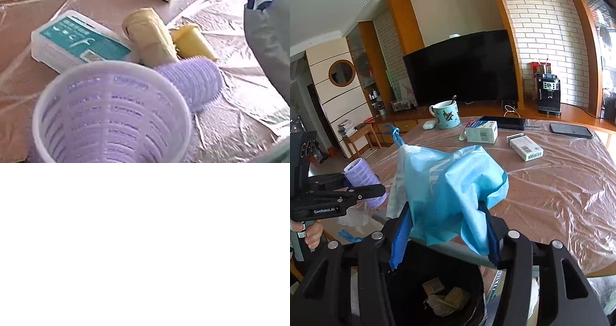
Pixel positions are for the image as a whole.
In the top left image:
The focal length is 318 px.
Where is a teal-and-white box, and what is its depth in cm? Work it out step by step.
Position in the image: (79, 40)
Edge pixels: (30, 48), (114, 32)
Span in pixels = √((114 − 30)² + (48 − 32)²) = 86 px
Real span ≈ 7.1 cm
Depth = focal length × real span / span in pixels = 318 × 7.1 / 86 = 26.3 cm
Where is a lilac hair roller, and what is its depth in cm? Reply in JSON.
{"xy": [110, 126], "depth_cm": 10.0}
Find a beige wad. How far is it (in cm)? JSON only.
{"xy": [149, 35], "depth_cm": 24.3}
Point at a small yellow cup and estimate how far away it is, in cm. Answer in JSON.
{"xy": [189, 40], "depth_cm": 27.4}
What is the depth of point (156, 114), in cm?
8.8
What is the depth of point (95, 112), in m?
0.095
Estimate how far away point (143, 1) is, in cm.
36.5
